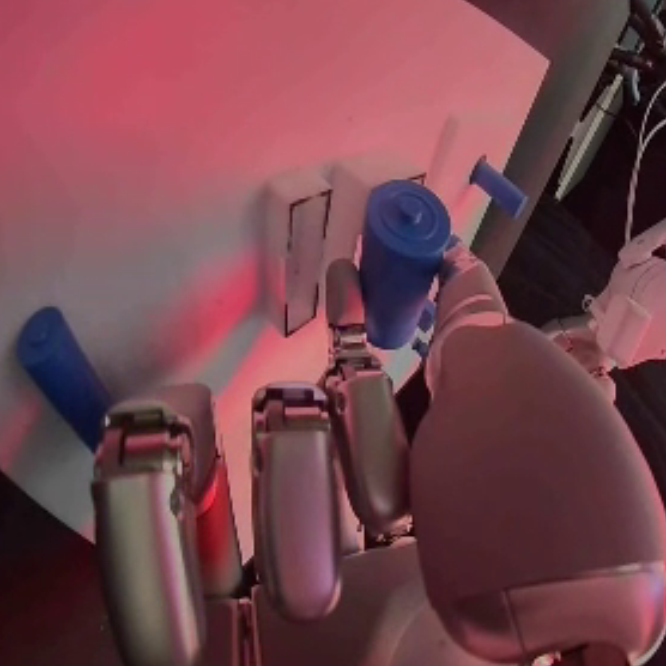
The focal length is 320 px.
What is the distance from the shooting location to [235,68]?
77 millimetres

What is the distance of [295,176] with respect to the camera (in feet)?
0.36

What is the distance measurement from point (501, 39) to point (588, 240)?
2395 mm

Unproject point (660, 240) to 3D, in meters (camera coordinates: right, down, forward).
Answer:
(0.321, -0.084, 0.207)

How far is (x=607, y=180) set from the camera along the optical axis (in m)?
1.66

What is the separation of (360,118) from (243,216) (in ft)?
0.18

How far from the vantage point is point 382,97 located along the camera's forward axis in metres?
0.12

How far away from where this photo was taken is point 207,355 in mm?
130

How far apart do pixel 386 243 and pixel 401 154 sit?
0.220 feet

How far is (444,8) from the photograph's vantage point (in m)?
0.11

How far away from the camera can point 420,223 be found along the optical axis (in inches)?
4.22

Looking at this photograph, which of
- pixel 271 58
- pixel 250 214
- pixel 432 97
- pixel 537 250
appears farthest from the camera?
pixel 537 250

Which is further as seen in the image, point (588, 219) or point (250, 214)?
point (588, 219)

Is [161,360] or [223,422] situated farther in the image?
[223,422]

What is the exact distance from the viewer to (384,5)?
9.3 centimetres

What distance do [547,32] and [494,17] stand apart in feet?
0.35

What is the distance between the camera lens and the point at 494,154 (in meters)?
0.23

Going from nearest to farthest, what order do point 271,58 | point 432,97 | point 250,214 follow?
point 271,58 → point 250,214 → point 432,97

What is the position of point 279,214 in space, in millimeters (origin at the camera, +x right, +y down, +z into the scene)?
(-19, -32, 109)

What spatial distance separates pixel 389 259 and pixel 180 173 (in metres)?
0.07

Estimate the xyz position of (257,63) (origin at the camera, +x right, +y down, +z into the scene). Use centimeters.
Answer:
(-2.4, -6.0, 8.0)

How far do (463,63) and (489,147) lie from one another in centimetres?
9.2

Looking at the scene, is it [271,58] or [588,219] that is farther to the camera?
[588,219]
